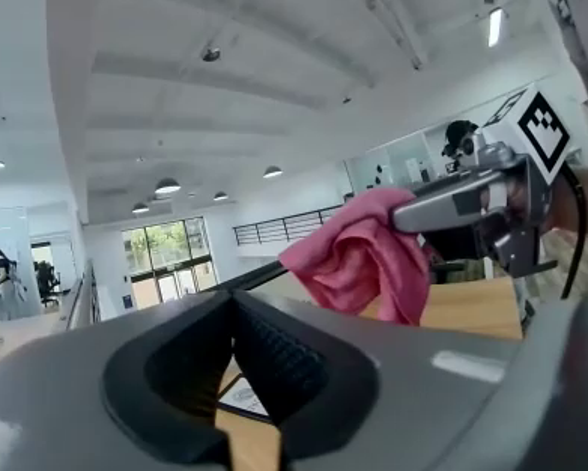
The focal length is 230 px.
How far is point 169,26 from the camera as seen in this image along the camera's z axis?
167.0cm

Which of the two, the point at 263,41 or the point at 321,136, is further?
the point at 321,136

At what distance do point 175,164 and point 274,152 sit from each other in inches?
121.83

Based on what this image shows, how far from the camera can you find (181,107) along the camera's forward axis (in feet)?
11.485

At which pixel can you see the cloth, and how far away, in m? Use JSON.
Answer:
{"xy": [363, 262], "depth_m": 0.219}

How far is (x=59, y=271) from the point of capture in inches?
144.55

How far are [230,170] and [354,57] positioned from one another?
5029 millimetres

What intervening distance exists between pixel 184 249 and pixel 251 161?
3.634m

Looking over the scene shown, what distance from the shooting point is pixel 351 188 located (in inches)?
249.16

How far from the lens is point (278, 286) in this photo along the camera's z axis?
997 mm

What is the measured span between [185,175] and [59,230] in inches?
151.55

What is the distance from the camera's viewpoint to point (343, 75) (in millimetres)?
4210

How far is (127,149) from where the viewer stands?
155.56 inches

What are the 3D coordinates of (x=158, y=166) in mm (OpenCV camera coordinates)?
(-3595, -1779, 5150)

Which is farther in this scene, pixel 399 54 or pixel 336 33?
pixel 399 54

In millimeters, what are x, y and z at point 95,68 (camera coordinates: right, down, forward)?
(-2478, -2084, 1663)

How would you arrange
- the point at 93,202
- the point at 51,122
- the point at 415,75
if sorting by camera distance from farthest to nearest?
the point at 93,202
the point at 415,75
the point at 51,122

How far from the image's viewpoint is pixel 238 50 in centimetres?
256.8
